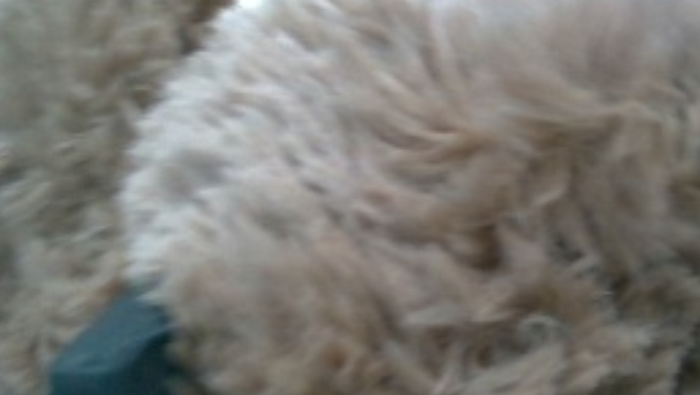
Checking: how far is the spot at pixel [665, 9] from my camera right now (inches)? 2.7
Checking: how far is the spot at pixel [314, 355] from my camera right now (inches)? 2.7
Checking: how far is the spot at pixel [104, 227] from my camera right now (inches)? 4.2
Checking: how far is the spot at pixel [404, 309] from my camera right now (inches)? 2.6
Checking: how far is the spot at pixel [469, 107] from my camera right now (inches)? 2.8
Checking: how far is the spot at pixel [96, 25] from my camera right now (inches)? 4.5
